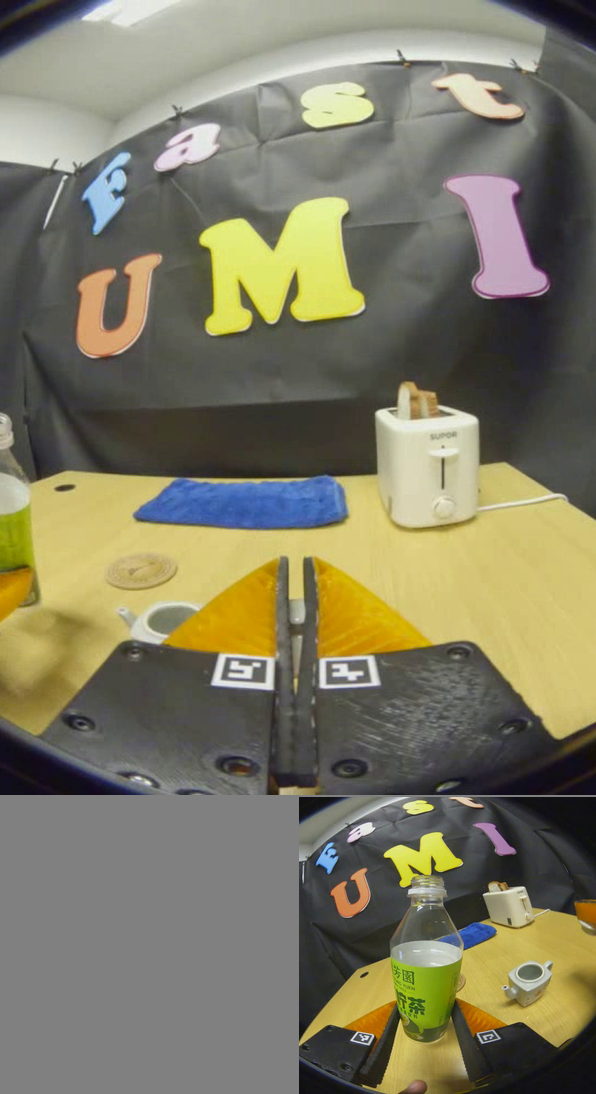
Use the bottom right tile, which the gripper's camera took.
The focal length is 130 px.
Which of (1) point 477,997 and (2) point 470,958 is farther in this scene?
(2) point 470,958

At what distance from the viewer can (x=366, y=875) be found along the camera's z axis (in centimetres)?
52.3

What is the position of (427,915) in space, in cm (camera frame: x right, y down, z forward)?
(-1.4, -2.5, 9.3)

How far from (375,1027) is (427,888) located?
0.13m

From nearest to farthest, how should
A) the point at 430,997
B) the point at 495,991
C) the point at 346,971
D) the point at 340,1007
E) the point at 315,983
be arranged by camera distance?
the point at 430,997 < the point at 495,991 < the point at 340,1007 < the point at 315,983 < the point at 346,971

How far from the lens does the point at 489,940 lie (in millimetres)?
448

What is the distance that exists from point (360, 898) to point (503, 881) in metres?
0.79

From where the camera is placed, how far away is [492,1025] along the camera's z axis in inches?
3.32

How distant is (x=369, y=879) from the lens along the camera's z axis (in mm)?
532

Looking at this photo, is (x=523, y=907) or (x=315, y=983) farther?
(x=315, y=983)

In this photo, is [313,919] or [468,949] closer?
[468,949]

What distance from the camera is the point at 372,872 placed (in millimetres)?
521

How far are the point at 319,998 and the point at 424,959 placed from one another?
3.016 feet

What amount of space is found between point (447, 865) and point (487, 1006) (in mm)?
641

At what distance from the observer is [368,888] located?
547 mm

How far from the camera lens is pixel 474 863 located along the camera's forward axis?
0.53 m

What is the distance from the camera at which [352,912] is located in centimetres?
57.8

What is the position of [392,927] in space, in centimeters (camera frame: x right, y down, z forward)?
(-27.7, -10.6, 62.1)

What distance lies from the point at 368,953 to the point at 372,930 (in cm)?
17.2

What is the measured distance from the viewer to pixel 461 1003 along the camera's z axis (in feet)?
0.41

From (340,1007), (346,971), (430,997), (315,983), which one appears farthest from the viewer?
(346,971)

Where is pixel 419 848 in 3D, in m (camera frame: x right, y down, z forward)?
(-0.106, -0.549, 0.482)

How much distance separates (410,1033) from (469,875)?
0.68 m
